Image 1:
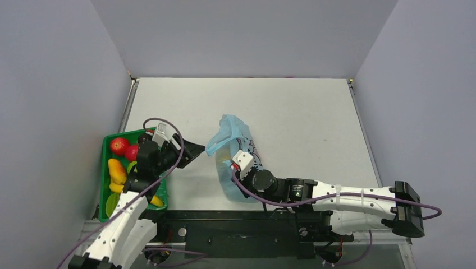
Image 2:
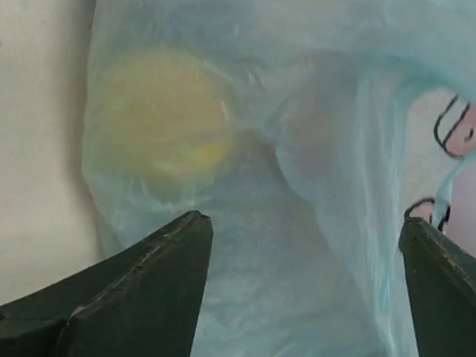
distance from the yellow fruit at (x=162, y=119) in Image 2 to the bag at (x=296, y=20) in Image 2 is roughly 8.6 centimetres
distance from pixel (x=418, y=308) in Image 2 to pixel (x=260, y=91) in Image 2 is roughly 15.1 centimetres
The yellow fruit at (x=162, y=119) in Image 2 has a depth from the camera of 26.5 centimetres.
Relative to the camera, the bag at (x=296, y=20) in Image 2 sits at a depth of 22.5 centimetres.
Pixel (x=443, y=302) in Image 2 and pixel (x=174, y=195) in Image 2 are 19.6 centimetres apart.
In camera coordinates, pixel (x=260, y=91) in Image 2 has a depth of 24.8 centimetres.
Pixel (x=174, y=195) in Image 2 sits 27.6 centimetres from the camera.
